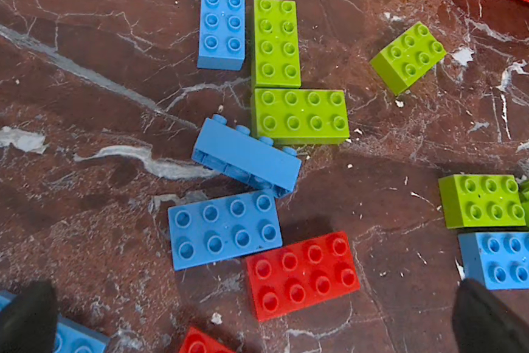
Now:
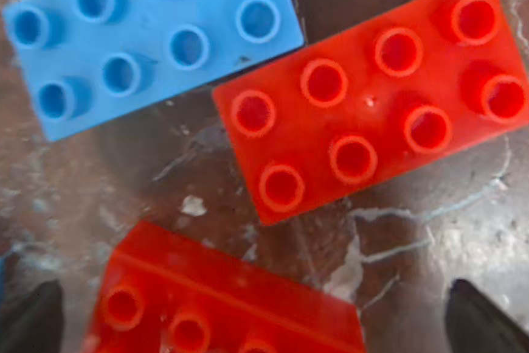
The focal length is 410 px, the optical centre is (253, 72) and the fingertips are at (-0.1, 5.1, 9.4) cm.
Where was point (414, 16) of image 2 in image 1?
[321, 242]
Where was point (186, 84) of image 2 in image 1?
[238, 253]
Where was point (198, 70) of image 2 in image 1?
[245, 248]
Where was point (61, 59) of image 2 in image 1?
[193, 234]
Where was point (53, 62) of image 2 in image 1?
[189, 235]
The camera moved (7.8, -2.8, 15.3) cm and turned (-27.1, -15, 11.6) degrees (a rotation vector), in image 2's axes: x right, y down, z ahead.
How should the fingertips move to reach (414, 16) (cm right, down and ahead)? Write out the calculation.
Same point in image 1: (321, 242)
Lens distortion: small, but non-square pixels can throw off triangulation
Estimated depth ≈ 8.7 cm
Right of the camera = (x - centre x) · depth / focal length = (414 - 253) · 8.7 / 410 = 3.4 cm
Down from the camera = (y - centre y) · depth / focal length = (16 - 72) · 8.7 / 410 = -1.2 cm
Offset = (right, down, depth) - fingertips = (3.4, -1.2, 8.7) - (-0.1, 5.1, 9.4) = (3.5, -6.3, -0.7) cm
Is that point where the fingertips would close? no
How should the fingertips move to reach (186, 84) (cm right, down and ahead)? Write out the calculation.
Same point in image 1: (238, 253)
Lens distortion: small
With the camera's turn undone = (238, 253) rotated by (27.1, 15, -11.6) degrees = (361, 40)
Shift in x = 361 - 186 = 175 px
Pixels from centre = 361 - 253 = 108 px
Depth = (focal length · move right - pixels from centre · move ahead) / shift = (410 · 7.8 - 108 · 15.3) / 175 = (3198 - 1652.4) / 175 = 1545.6 / 175 = 8.8 cm
Right of the camera = (x - centre x) · depth / focal length = (186 - 253) · 8.8 / 410 = -1.4 cm
Down from the camera = (y - centre y) · depth / focal length = (84 - 72) · 8.8 / 410 = 0.3 cm
Offset = (right, down, depth) - fingertips = (-1.4, 0.3, 8.8) - (-0.1, 5.1, 9.4) = (-1.3, -4.8, -0.6) cm
Is that point where the fingertips would close? no
